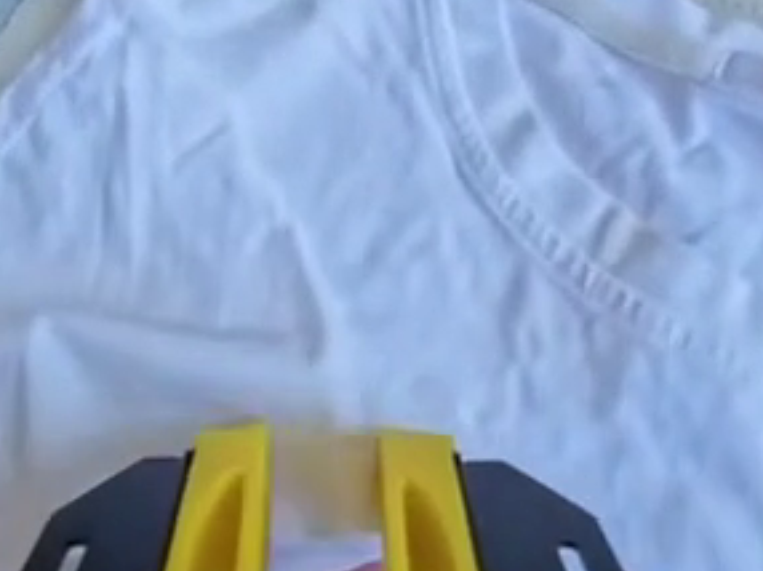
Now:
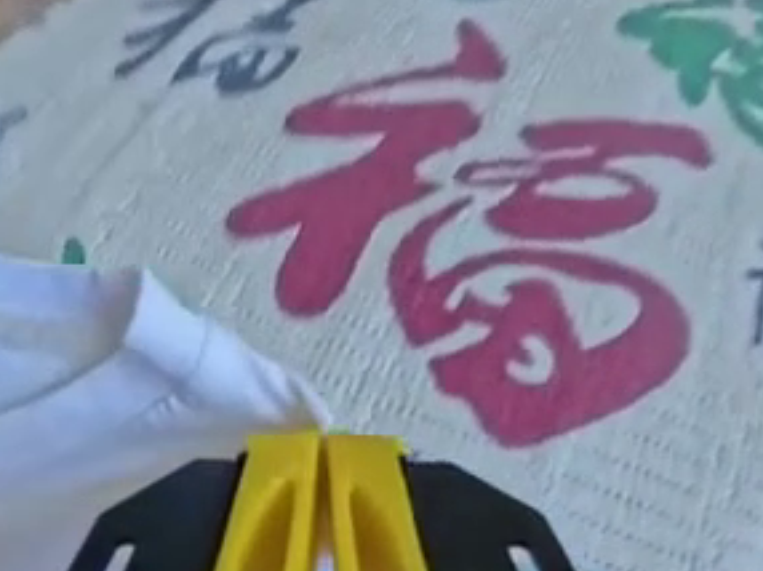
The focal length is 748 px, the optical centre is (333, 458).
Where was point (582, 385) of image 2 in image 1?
out of view
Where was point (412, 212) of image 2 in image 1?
out of view
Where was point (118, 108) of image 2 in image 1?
out of view
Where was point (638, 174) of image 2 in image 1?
out of view
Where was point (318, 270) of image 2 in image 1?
out of view
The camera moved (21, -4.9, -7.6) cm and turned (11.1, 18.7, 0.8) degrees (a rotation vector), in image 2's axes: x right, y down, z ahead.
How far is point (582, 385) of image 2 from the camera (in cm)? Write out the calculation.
Same point in image 1: out of view, so can't triangulate
Depth ~ 24.9 cm
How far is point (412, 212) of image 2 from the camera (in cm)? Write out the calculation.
Same point in image 1: out of view, so can't triangulate
Depth ~ 27.5 cm
